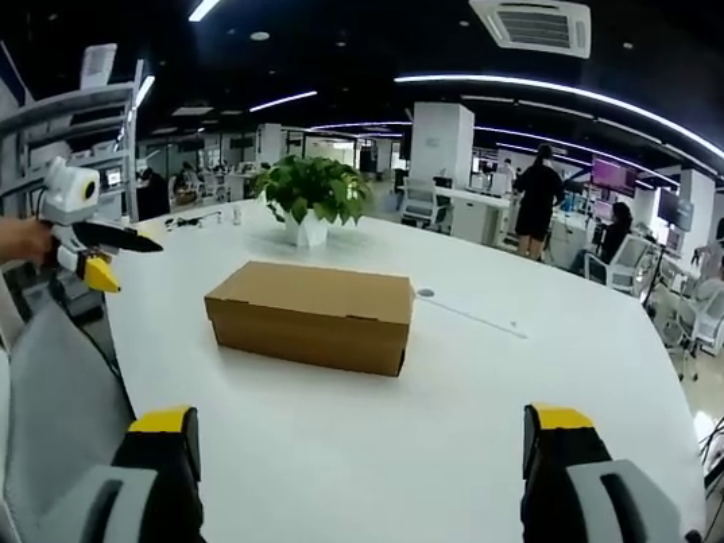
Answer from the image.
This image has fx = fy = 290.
**Who's farther from the camera here, the surface at (x=370, y=50) or the surface at (x=370, y=244)?**
surface at (x=370, y=50)

**Who's farther from the camera here, the surface at (x=428, y=189) or the surface at (x=339, y=365)?**
surface at (x=428, y=189)

**Who's farther from the camera here, the surface at (x=529, y=305) or the surface at (x=247, y=66)?**
surface at (x=247, y=66)

**How far from the surface at (x=529, y=305) is the surface at (x=339, y=365) in centimeters? Digits only.**
50

**What is the depth value of the surface at (x=576, y=156) in centimeters? Digits only.**
482

**Say how far the surface at (x=370, y=50) is from the surface at (x=370, y=244). Answer in centimeters. Digits only.**
373

